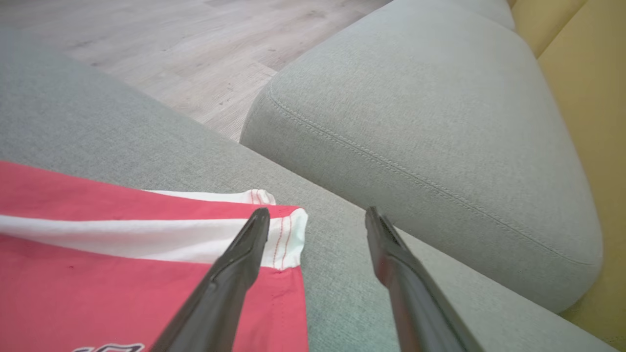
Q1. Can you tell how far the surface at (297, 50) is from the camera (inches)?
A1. 45.5 inches.

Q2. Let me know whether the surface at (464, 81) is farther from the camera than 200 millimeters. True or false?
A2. True.

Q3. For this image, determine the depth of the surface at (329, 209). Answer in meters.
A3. 0.224 meters.

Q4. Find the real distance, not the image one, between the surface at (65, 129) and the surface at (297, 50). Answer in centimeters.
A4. 116.5 centimeters.

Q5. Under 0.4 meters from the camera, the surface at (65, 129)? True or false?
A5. True.

